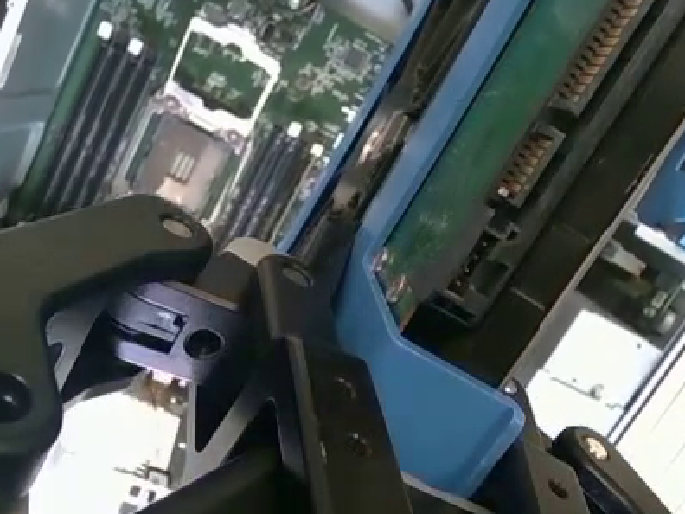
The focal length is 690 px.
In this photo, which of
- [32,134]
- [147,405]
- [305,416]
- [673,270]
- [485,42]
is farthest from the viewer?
[147,405]

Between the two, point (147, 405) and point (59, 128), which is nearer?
point (59, 128)

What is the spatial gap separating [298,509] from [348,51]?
453 mm

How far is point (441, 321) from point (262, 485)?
0.166 ft

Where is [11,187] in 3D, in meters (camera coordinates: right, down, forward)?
(-0.231, -0.048, 0.484)

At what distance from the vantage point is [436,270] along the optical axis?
12.1cm

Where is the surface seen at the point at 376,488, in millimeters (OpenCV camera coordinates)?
(4, 27, 77)

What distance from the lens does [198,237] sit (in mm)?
114

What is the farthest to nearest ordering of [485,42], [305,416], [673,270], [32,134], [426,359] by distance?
[32,134], [673,270], [485,42], [426,359], [305,416]

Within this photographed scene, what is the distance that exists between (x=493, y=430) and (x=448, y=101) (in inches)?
2.57

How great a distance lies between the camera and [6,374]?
0.231 ft

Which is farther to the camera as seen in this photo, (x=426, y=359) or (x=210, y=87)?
(x=210, y=87)

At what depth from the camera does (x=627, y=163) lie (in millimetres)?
113

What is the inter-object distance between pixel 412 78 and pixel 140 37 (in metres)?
0.353

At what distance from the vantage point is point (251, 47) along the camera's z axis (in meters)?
0.480

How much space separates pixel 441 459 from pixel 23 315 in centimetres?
6.8

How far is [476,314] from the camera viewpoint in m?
0.119

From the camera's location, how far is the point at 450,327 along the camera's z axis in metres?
0.120

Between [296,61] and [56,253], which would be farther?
[296,61]

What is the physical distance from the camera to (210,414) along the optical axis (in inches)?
4.35

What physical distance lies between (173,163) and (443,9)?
34.9cm

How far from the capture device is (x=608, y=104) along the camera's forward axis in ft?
0.367

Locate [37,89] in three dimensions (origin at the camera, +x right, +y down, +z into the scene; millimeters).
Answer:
(-190, -104, 435)
